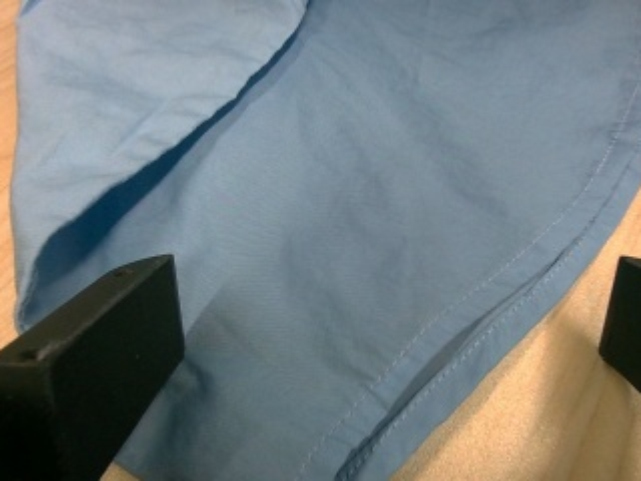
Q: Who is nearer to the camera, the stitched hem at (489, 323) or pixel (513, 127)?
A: stitched hem at (489, 323)
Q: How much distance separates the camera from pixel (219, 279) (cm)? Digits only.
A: 10.4
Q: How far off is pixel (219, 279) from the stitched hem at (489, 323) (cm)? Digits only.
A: 6.3
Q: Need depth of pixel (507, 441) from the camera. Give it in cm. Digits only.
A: 8.5
